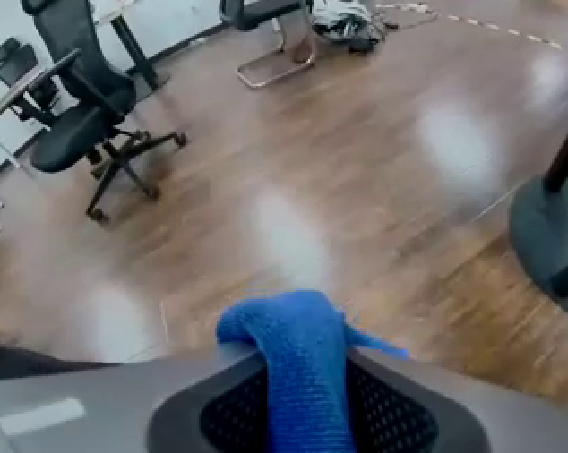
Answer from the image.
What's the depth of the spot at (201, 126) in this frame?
152.7 cm
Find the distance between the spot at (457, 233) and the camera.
73.8 cm
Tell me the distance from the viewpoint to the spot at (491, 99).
97.3 cm
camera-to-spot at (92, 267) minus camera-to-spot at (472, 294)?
54.6 cm
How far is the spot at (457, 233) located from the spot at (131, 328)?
117.9 cm
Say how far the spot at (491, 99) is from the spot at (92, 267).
207.4 cm
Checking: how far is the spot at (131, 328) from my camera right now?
94.3 cm
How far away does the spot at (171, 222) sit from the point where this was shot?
116.0 cm
